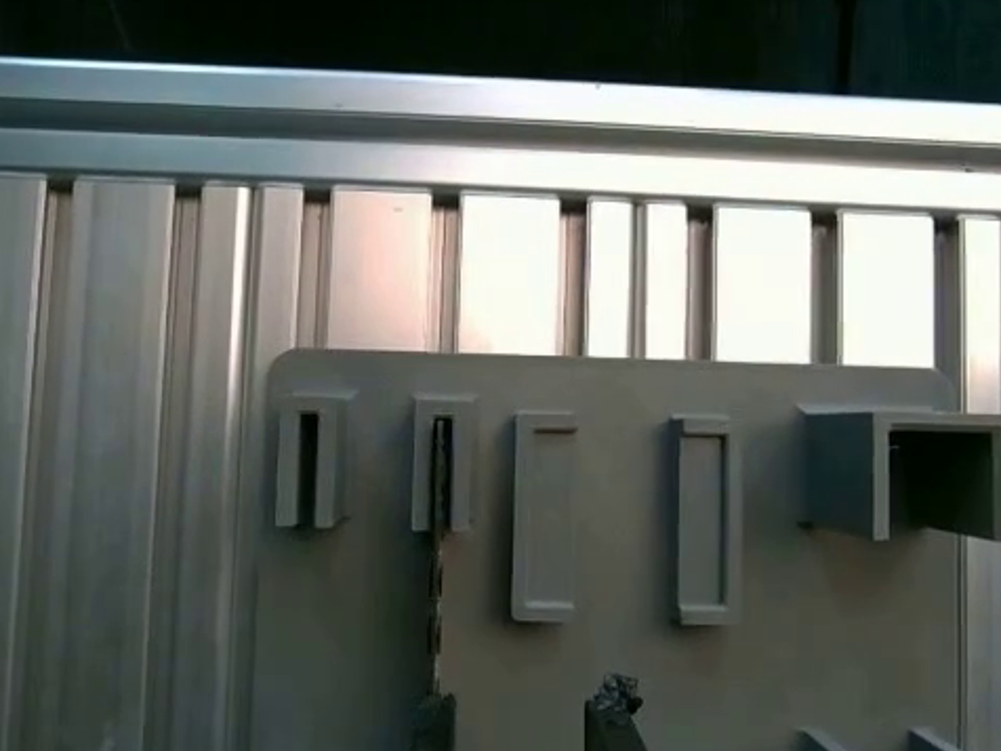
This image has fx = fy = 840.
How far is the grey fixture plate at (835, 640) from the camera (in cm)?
25.1
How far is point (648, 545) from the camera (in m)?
0.245
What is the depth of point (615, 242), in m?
0.258
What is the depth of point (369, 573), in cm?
24.3
